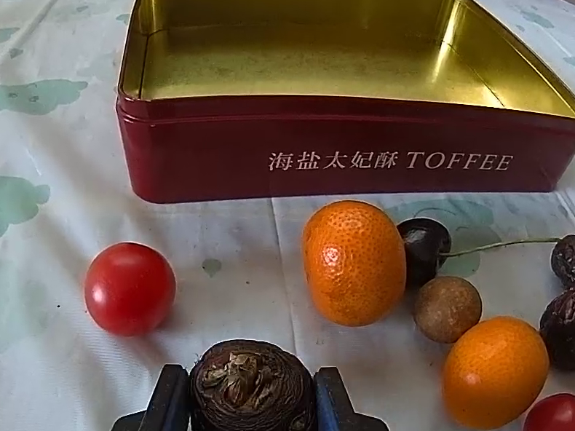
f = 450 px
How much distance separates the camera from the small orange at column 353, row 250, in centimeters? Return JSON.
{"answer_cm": 13.4}
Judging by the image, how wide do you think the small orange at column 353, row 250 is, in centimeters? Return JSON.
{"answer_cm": 3.3}
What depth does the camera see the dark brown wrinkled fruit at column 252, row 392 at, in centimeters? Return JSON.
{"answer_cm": 10.7}
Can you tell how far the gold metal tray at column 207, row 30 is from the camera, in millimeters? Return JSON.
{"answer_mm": 287}
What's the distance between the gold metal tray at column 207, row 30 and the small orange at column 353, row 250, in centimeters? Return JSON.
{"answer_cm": 23.0}
